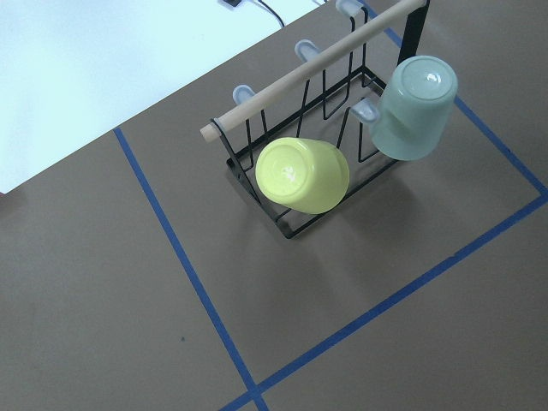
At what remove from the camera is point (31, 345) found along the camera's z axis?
488mm

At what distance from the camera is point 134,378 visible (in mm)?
461

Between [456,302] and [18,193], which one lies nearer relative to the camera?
[456,302]

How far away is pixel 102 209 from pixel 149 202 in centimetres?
6.7

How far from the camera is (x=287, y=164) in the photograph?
1.146 ft

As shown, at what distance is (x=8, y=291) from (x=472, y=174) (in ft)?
1.981

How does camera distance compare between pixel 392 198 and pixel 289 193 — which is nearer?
pixel 289 193

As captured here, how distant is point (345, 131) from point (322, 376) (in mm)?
300

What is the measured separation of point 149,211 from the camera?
523 millimetres

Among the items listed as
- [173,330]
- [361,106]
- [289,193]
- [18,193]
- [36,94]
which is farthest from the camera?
[36,94]

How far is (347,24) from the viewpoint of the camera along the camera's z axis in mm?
576

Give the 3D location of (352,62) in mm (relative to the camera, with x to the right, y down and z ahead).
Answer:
(104, -193, 528)

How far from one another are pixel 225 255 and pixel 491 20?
48.5 centimetres

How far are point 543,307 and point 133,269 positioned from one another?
474 millimetres

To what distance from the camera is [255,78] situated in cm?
56.7

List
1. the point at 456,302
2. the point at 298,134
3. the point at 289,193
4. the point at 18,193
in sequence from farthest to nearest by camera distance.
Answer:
the point at 18,193 → the point at 298,134 → the point at 456,302 → the point at 289,193

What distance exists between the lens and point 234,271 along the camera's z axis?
1.587 ft

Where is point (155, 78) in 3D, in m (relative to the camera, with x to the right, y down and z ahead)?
(-0.207, -0.225, 0.693)

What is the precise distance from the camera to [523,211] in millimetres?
459

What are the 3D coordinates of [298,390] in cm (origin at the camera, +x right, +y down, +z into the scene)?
(2.7, 20.1, 43.4)

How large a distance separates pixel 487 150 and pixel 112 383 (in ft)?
1.735

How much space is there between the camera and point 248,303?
0.470 m
